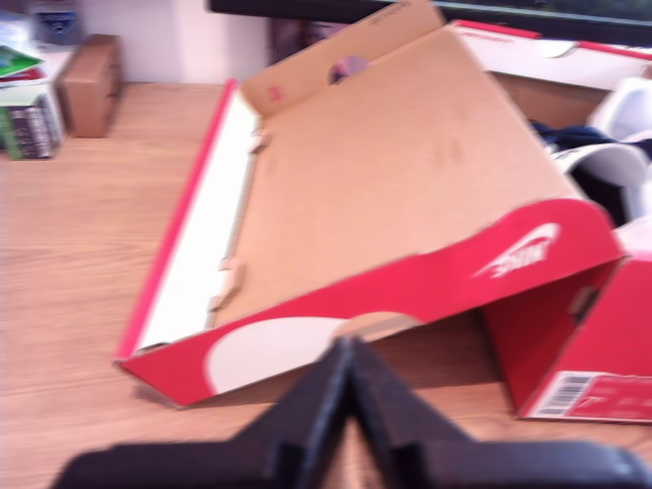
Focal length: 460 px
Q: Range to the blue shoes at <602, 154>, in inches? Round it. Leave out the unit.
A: 11
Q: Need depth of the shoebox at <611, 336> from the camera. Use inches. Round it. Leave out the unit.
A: 8
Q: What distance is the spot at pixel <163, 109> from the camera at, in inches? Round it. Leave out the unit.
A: 20
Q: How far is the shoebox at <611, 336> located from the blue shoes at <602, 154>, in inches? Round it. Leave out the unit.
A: 5
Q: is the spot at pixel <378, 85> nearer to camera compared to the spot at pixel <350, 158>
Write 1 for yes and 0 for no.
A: 0
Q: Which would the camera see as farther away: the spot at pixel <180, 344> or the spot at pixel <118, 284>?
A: spot at pixel <118, 284>
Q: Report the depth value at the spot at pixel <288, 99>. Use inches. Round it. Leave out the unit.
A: 18
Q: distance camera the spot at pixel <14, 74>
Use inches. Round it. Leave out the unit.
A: 16
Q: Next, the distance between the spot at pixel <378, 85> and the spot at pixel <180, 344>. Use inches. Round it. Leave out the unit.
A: 11
